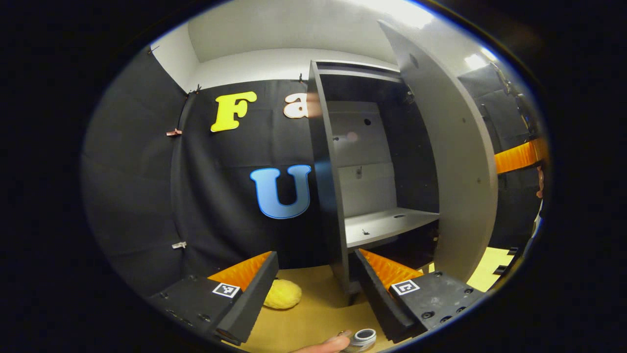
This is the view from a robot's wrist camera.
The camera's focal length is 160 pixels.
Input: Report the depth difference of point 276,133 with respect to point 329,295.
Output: approx. 14.9 inches
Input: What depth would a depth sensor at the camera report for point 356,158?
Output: approx. 27.0 inches
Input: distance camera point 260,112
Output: approx. 33.4 inches
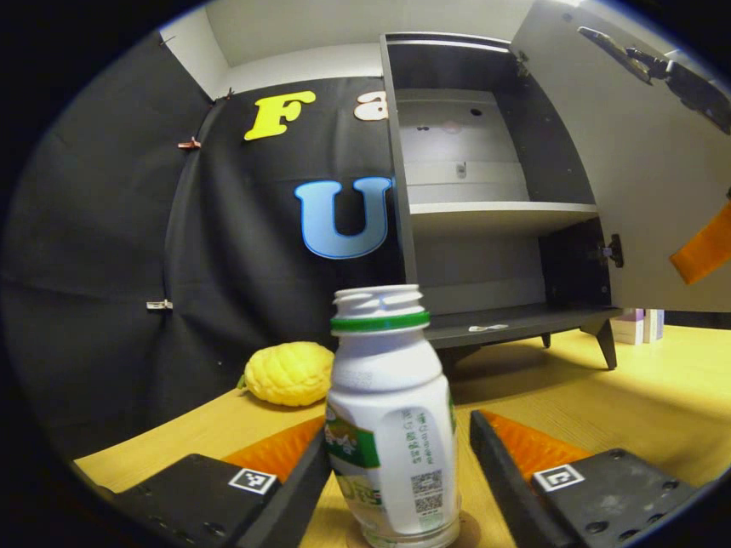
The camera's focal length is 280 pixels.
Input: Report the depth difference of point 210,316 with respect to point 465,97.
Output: approx. 6.5 inches
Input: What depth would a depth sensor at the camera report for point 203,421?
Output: approx. 13.8 inches
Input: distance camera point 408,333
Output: approx. 3.9 inches
